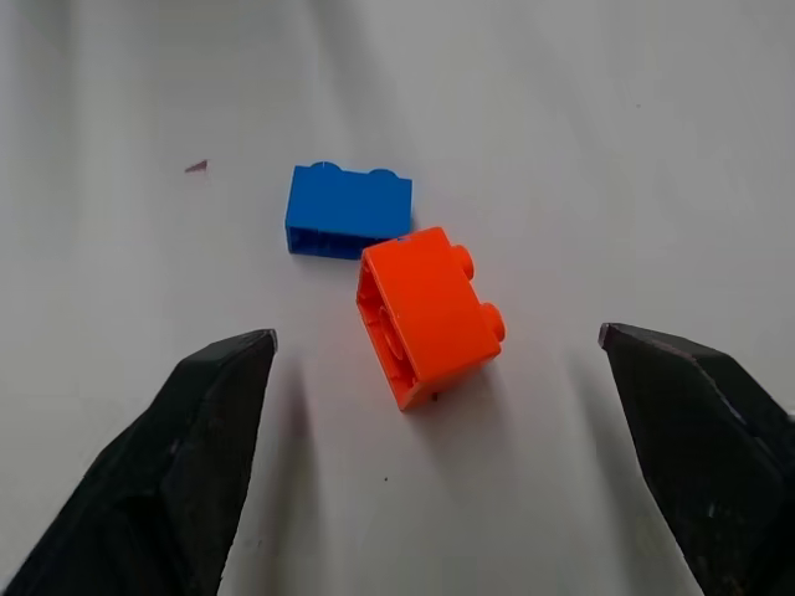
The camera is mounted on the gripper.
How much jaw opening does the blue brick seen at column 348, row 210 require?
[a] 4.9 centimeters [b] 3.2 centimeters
[b]
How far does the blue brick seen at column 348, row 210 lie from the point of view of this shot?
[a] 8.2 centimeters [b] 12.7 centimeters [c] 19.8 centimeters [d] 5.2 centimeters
[b]
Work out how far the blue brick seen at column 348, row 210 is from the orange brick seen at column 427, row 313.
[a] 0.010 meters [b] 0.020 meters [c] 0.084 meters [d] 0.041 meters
[d]
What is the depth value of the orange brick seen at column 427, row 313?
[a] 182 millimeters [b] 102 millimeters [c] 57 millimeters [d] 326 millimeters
[b]
